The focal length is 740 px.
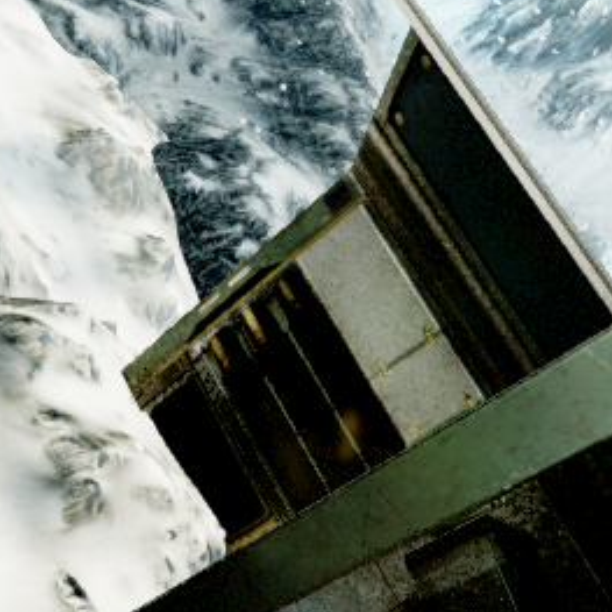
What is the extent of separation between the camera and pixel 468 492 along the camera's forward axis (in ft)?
4.19

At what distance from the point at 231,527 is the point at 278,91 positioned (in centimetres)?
972

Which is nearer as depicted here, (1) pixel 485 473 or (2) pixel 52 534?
(1) pixel 485 473

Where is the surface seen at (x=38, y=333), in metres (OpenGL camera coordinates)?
(-2.05, -0.23, -5.49)

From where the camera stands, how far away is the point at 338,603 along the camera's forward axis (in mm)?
2861

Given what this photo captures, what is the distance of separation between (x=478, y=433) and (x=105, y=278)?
7.02 meters

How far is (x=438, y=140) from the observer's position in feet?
14.8

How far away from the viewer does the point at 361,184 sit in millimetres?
5357

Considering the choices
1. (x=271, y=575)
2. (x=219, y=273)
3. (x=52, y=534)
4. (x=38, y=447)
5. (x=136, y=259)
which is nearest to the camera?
(x=271, y=575)

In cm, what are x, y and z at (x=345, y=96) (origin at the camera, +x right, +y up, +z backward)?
(58, 362, -1475)

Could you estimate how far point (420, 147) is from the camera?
4.68m

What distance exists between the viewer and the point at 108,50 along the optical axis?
1139 cm

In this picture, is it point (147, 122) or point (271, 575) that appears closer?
point (271, 575)

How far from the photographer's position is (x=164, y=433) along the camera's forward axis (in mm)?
6174

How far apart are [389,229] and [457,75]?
199 cm

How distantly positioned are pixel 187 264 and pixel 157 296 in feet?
4.39

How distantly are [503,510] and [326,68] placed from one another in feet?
38.8

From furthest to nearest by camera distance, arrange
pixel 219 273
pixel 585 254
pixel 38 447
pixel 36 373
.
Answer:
pixel 219 273
pixel 36 373
pixel 38 447
pixel 585 254

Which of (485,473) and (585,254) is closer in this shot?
(485,473)

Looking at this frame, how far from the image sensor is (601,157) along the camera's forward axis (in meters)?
29.3

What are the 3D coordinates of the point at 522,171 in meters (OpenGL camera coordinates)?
(0.79, 0.47, -3.10)

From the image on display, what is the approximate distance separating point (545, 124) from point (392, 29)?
6.40 metres

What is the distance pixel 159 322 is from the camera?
8202 millimetres
